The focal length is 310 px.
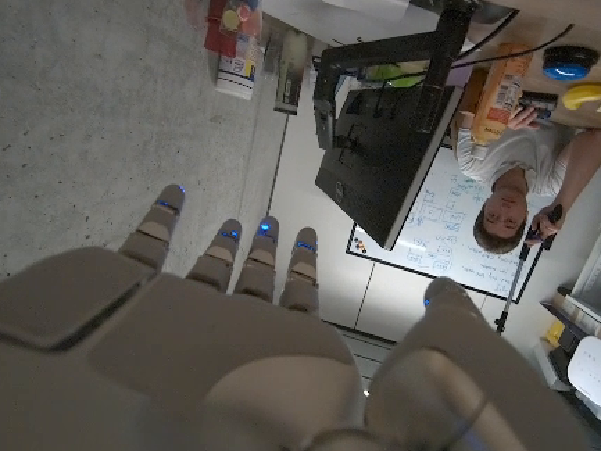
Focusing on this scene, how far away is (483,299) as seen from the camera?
6.919 feet

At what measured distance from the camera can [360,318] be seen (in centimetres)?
238.1

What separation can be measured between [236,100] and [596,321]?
2293 mm

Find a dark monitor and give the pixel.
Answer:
(386, 143)

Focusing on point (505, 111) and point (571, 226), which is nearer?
point (505, 111)

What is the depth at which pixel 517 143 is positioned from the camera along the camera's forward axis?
3.945 ft

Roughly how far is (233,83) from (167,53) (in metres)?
0.25

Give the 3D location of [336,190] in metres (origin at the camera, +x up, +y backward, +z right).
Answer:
(0.103, -0.986, 0.118)

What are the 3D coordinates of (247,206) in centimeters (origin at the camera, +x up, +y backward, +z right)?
(9.5, -163.6, -27.6)

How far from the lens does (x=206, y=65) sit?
82.6cm

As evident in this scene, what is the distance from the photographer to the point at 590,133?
0.98 metres

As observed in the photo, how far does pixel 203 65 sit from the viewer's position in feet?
2.66

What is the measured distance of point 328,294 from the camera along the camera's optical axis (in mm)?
2383

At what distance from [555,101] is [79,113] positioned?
1.08 meters

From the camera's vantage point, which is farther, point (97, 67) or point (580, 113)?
point (580, 113)

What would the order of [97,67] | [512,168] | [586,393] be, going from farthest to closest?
[586,393], [512,168], [97,67]

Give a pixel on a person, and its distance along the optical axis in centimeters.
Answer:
(522,175), 122.6 centimeters

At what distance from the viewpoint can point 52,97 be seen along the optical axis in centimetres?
42.7
